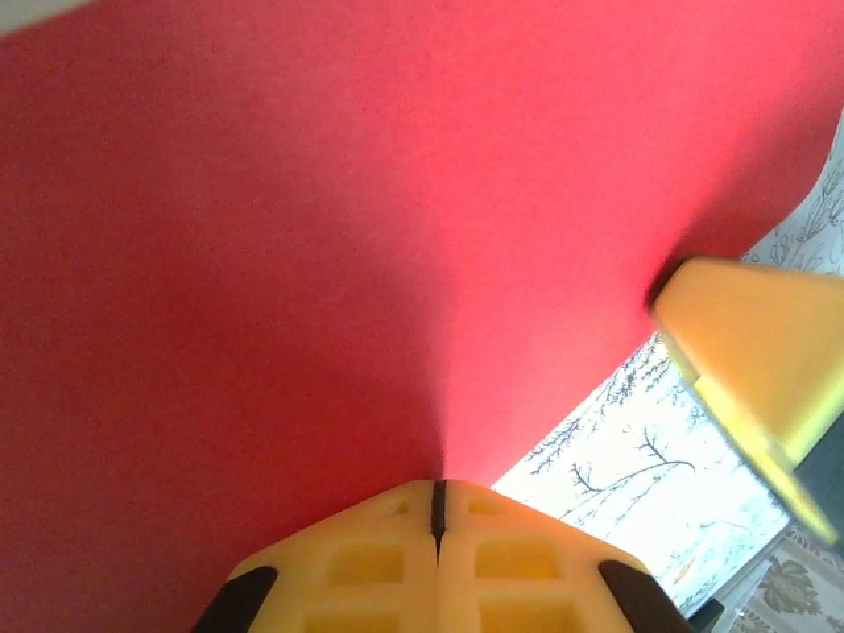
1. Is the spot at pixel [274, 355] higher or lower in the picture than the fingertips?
higher
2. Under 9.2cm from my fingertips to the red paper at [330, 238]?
yes
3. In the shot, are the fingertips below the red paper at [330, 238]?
yes
